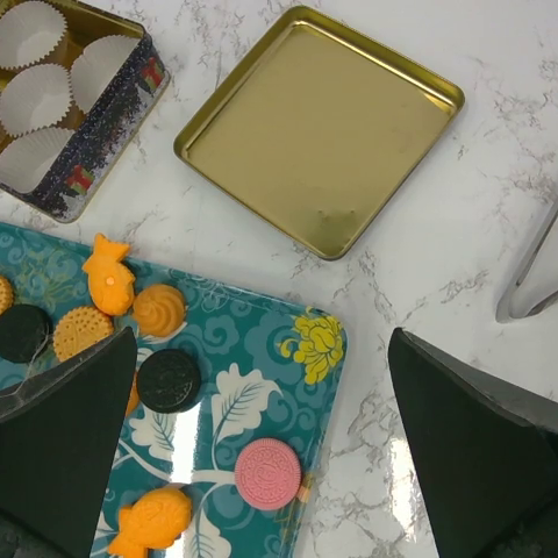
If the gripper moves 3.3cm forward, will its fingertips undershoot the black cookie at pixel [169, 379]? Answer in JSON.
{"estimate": true}
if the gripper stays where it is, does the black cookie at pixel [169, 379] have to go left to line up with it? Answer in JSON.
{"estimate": false}
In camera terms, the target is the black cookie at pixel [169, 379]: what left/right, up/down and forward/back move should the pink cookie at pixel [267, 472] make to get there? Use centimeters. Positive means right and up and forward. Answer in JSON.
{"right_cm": -6.9, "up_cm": 5.7, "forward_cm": 2.1}
